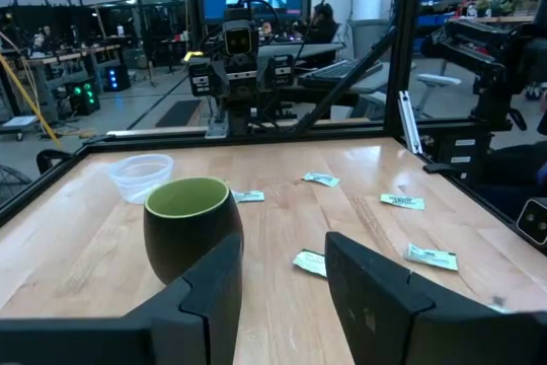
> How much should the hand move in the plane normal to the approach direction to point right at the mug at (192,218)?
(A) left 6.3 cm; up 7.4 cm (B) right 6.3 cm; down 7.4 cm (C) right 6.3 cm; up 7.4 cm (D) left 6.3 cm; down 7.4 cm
D
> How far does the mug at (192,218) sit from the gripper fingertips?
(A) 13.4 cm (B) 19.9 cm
B
